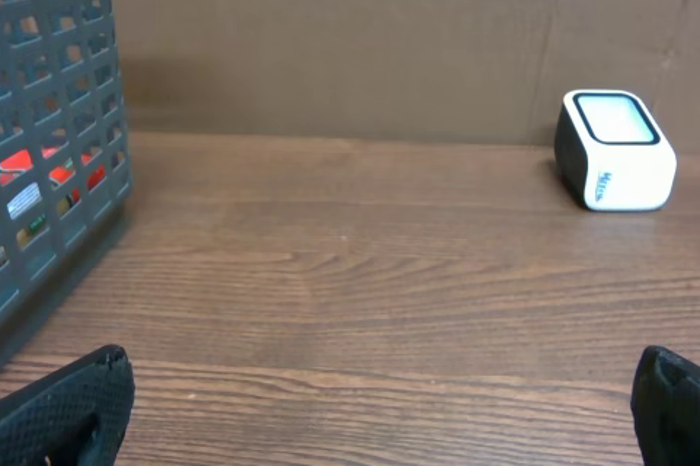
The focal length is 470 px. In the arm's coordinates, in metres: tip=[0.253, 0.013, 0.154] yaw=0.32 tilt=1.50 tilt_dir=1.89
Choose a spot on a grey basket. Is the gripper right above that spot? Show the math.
Grey basket: pixel (13, 57)
Where the gripper would land: below the image
Error right in the image ≈ -0.200 m
Error up in the image ≈ 0.198 m
Image right, in the arm's axes = (cos(yaw), sin(yaw)) = (cos(0.32), sin(0.32)) = (0.949, 0.315)
Image up, in the arm's axes = (-sin(yaw), cos(yaw)) = (-0.315, 0.949)
Move = error right × image right + error up × image up = -0.200 × (0.949, 0.315) + 0.198 × (-0.315, 0.949) = (-0.252, 0.125) m
New position = tip + move = (0.253, 0.013) + (-0.252, 0.125) = (0.001, 0.138) m
Distance to move = √((-0.252)² + 0.125²) = 0.281 m
Lined up (within 0.02 m)? 0.281 ≥ 0.02, so no
